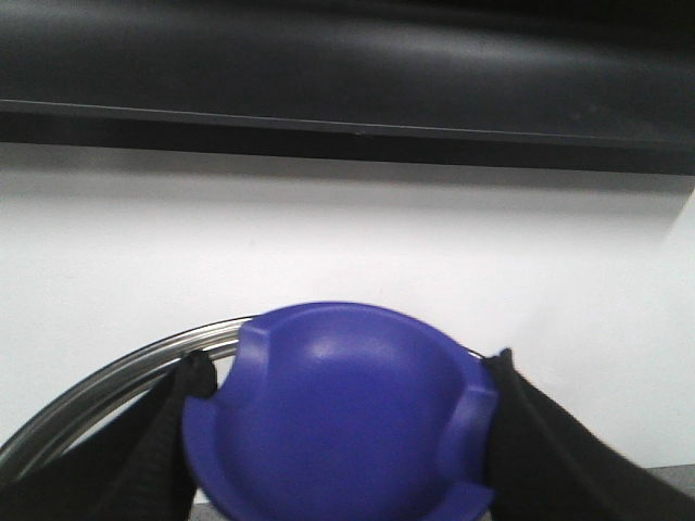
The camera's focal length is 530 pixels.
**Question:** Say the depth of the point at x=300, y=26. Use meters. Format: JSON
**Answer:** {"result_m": 0.324}

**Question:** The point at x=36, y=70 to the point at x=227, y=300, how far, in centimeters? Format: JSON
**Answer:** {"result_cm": 19.4}

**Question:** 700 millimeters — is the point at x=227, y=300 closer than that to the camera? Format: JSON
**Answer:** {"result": true}

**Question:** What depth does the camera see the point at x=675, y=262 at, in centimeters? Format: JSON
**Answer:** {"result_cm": 46.6}

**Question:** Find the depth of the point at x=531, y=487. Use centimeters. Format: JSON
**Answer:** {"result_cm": 8.6}

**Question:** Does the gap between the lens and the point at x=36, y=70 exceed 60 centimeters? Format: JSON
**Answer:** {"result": false}

